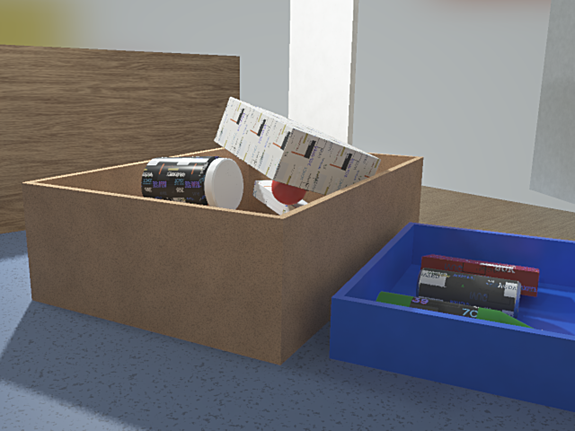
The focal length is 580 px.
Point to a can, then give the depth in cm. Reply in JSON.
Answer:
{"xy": [470, 290], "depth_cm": 78.1}

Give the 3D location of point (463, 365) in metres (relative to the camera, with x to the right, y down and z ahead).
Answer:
(0.184, 0.158, 0.610)

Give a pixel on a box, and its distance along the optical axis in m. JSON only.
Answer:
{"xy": [292, 150], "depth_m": 0.866}

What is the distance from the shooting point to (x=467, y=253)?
0.972 meters

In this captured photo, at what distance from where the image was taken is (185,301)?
0.700m

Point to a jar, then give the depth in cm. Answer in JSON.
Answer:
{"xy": [194, 180], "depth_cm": 77.0}

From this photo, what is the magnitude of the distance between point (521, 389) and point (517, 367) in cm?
2.3

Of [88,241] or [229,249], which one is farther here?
[88,241]

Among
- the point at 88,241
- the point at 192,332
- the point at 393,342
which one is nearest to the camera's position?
the point at 393,342

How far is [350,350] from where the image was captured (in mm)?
660

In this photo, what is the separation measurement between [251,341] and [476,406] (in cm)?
25.1

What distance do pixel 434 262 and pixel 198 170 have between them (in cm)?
37.4

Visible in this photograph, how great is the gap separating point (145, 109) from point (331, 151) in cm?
65.3

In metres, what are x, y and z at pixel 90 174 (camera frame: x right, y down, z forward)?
(-0.301, -0.062, 0.887)

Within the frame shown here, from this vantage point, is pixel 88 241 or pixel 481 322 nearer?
pixel 481 322

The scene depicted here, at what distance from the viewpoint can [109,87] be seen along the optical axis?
132.0 centimetres

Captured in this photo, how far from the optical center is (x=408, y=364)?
63.5 centimetres

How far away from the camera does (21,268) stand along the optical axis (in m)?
0.960

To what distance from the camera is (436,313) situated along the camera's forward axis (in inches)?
24.26

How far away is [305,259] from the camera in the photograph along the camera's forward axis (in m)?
0.681
